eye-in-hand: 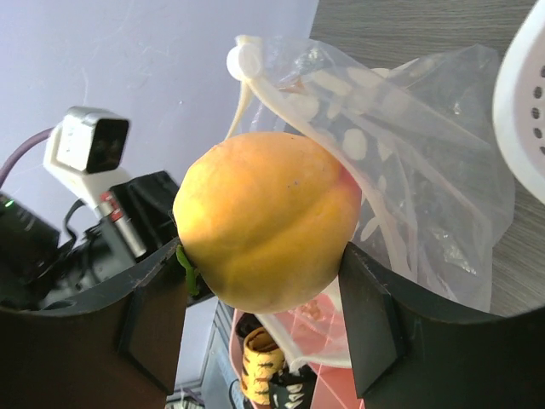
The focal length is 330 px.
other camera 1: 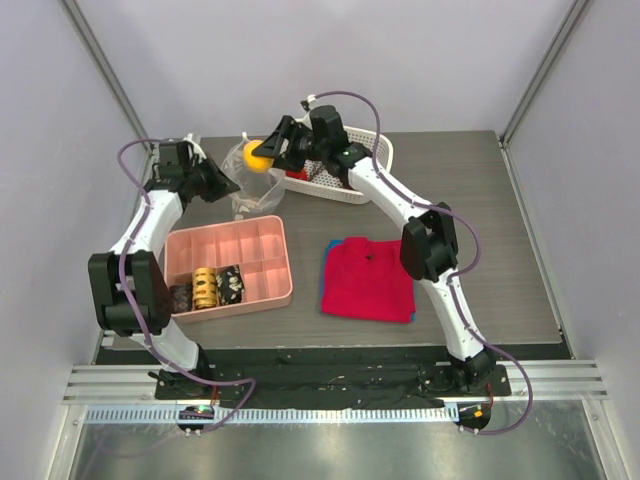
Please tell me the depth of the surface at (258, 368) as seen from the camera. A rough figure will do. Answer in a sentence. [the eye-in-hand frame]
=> The camera sees the surface at (258, 368) at a depth of 40 centimeters.
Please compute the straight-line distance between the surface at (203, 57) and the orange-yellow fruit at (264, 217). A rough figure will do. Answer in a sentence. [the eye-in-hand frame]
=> Between the surface at (203, 57) and the orange-yellow fruit at (264, 217), the distance is 49 centimeters.
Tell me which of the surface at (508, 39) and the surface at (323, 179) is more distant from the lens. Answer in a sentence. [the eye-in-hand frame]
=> Between the surface at (508, 39) and the surface at (323, 179), the object deeper in the scene is the surface at (508, 39).
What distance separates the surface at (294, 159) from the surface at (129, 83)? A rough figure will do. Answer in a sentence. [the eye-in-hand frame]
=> A straight line from the surface at (294, 159) to the surface at (129, 83) would be 47 centimeters long.
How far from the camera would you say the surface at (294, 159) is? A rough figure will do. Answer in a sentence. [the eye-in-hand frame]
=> From where the picture was taken, the surface at (294, 159) is about 12 centimeters away.
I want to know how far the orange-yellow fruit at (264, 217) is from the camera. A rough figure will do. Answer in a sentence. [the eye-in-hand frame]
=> Relative to the camera, the orange-yellow fruit at (264, 217) sits at a depth of 11 centimeters.
